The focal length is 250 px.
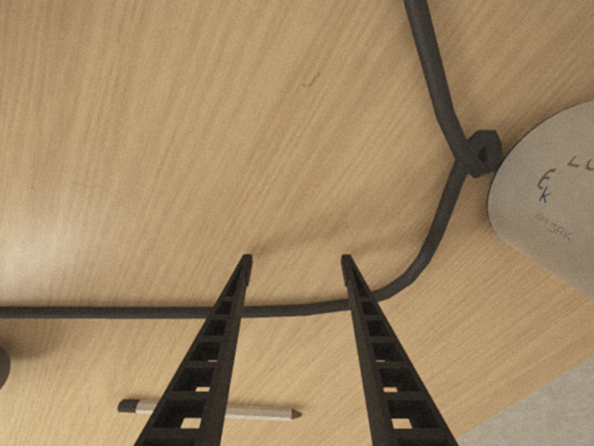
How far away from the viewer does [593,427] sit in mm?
1682

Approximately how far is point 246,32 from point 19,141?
104 mm

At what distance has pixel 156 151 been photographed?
0.349 ft

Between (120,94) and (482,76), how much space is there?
0.453ft

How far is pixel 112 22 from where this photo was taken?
8.7 centimetres

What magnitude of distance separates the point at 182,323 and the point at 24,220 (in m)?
0.092

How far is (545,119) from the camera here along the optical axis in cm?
9.8

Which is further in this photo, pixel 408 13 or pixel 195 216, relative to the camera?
pixel 195 216

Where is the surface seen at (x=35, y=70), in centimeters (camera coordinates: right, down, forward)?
(-9.7, -5.7, 9.3)

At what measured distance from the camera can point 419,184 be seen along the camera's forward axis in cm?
11.3

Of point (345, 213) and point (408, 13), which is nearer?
point (408, 13)

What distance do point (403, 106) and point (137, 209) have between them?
0.407 ft

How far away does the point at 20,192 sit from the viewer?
0.114 meters

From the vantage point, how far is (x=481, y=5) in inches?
3.38

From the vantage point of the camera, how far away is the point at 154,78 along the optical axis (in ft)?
0.311

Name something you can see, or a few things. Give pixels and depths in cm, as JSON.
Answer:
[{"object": "pencil", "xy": [230, 413], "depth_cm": 17.9}]

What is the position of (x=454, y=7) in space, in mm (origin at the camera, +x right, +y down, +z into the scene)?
(54, -73, 86)
